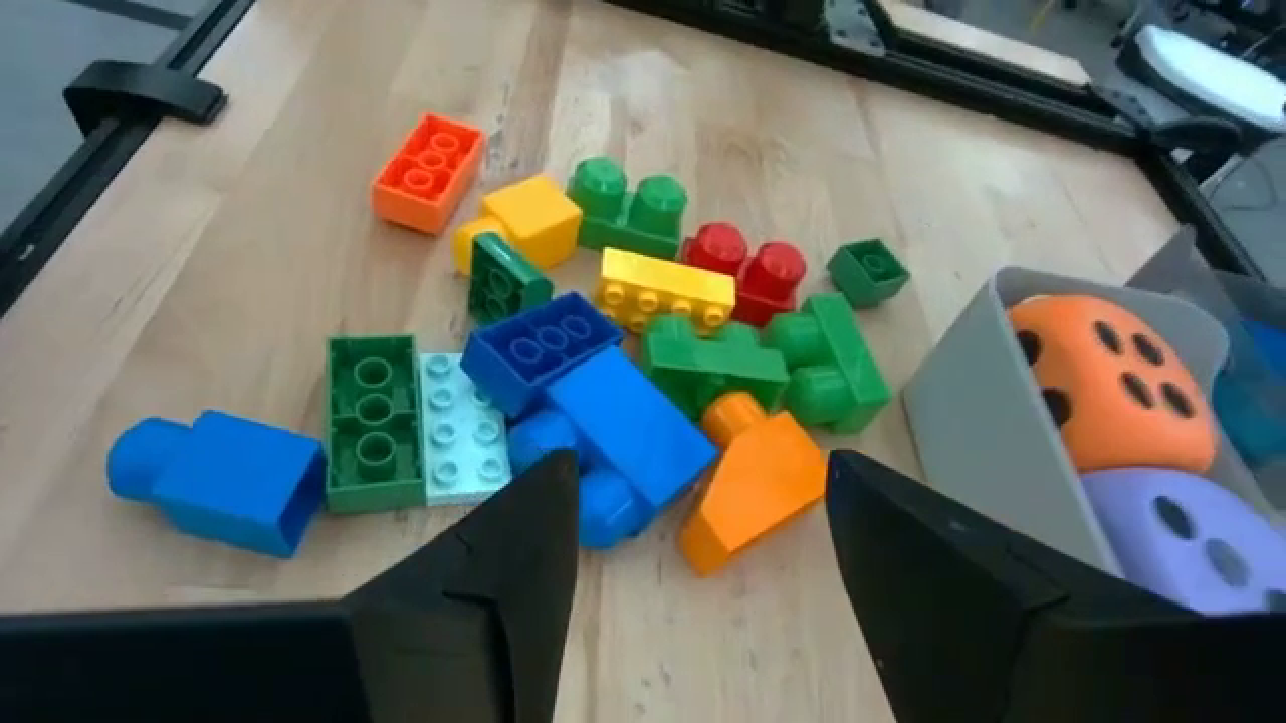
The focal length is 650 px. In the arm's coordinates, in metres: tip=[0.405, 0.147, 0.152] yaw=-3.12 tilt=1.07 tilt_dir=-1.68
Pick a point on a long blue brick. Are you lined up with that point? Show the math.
Long blue brick: at (218, 478)
Where the gripper would land if lowered vertically: (583, 690)
Error right in the image ≈ -0.122 m
Error up in the image ≈ 0.045 m
Image right, in the arm's axes = (cos(yaw), sin(yaw)) = (cos(-3.12), sin(-3.12)) = (-1.000, -0.022)
Image up, in the arm's axes = (-sin(yaw), cos(yaw)) = (0.022, -1.000)
Move = error right * image right + error up * image up = -0.122 * (-1.000, -0.022) + 0.045 * (0.022, -1.000) = (0.123, -0.042) m
Goal = tip + move = (0.405, 0.147) + (0.123, -0.042) = (0.528, 0.105) m
Length of the move = sqrt(0.123^2 + (-0.042)^2) = 0.130 m
Lined up (within 0.02 m)? 0.130 >= 0.02, so no
